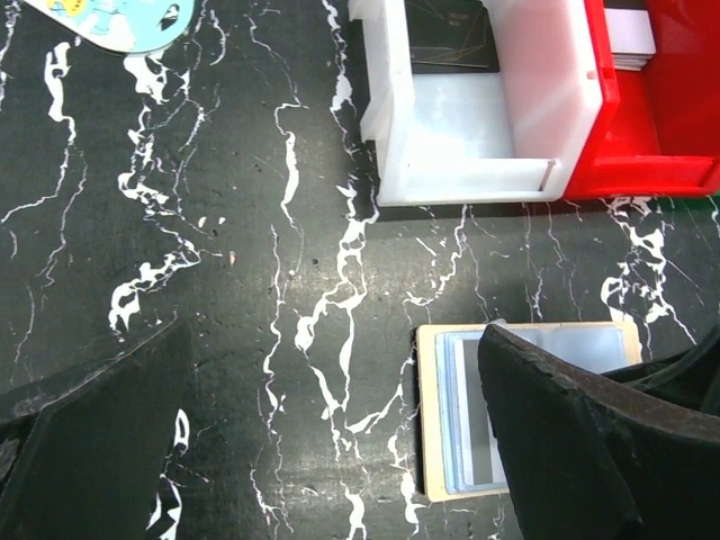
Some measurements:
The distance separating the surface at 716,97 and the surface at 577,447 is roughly 34.4 centimetres.
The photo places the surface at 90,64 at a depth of 29.5 centimetres.
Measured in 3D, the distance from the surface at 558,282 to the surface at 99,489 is 31.2 centimetres.
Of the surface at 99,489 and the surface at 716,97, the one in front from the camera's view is the surface at 99,489.
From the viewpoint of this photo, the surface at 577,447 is 8.9 centimetres away.
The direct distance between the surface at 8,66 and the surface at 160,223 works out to 13.3 centimetres.
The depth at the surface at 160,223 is 28.8 centimetres.
